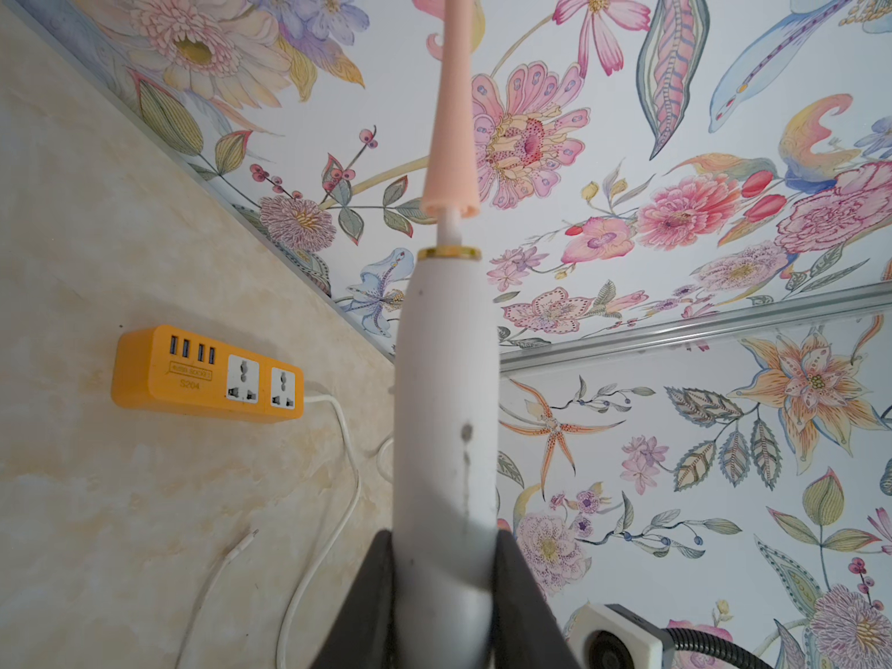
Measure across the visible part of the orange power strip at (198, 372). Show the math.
Actual size ≈ 15.5 cm
Edge pixels: (115, 363), (304, 384)
Apparent size = √((304 − 115)² + (384 − 363)²) = 190 px
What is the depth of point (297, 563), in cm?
38.5
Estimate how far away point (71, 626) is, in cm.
20.9
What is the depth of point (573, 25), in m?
0.291
